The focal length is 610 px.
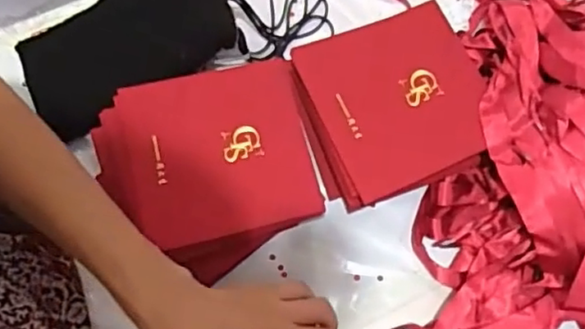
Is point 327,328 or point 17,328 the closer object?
point 17,328

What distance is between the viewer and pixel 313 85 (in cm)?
50.6

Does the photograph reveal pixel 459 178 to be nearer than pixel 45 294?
No

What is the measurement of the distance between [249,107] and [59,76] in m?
0.204

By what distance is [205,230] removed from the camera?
1.539 feet

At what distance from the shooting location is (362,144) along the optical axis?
0.492m

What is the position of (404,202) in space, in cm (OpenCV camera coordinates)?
(10.0, 3.3, 54.1)

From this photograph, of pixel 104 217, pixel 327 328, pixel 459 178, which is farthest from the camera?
pixel 459 178

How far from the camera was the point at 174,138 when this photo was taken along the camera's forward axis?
1.621ft

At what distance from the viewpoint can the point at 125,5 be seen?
22.57 inches

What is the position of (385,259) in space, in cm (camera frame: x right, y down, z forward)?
(8.0, 8.1, 52.7)

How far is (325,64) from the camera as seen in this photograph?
0.511m

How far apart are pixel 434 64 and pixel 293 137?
0.134 meters

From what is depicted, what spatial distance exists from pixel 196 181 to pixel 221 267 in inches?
2.96

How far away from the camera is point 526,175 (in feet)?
1.562

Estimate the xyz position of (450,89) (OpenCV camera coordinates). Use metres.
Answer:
(0.133, -0.063, 0.505)

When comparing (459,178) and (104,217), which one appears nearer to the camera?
(104,217)

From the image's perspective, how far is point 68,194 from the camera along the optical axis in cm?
41.2

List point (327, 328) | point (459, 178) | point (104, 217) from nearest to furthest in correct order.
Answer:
point (104, 217) < point (327, 328) < point (459, 178)

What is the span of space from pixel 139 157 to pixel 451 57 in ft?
0.887

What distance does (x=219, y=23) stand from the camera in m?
0.559

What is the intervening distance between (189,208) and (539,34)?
32.4 cm

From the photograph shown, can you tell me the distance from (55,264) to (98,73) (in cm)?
19.3
